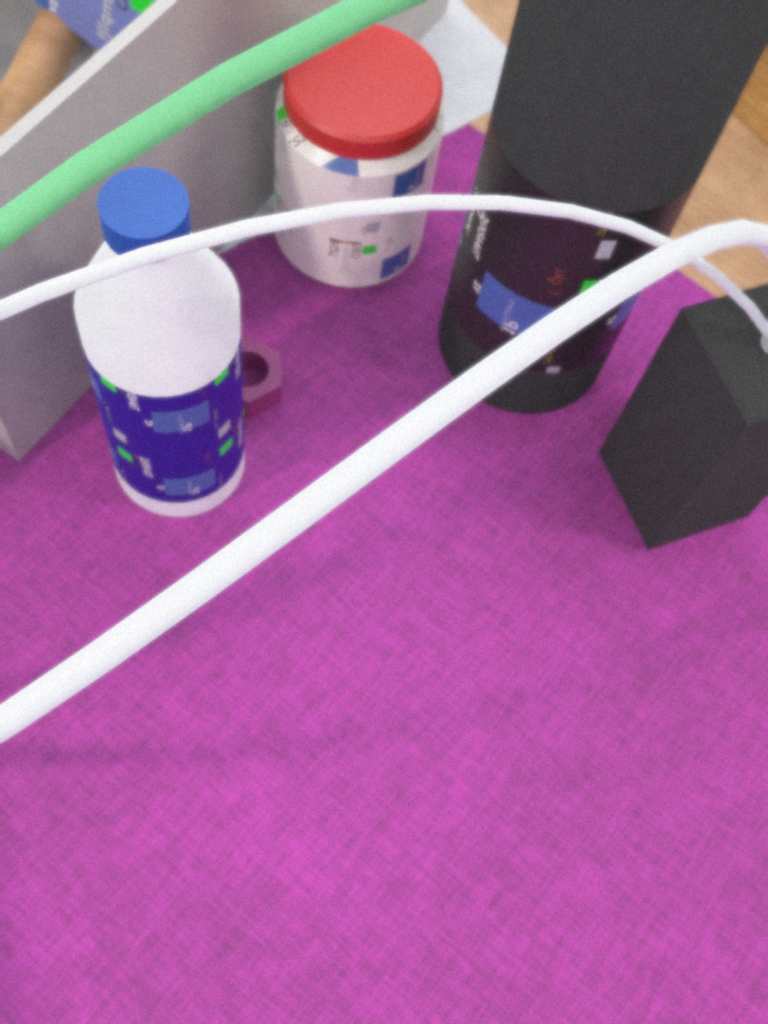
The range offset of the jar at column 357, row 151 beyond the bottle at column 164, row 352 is 91 mm.
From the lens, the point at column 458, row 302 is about 533 mm away.
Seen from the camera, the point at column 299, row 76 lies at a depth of 503 mm.
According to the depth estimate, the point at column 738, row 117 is 1566 mm from the camera.
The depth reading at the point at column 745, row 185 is 1520 mm.
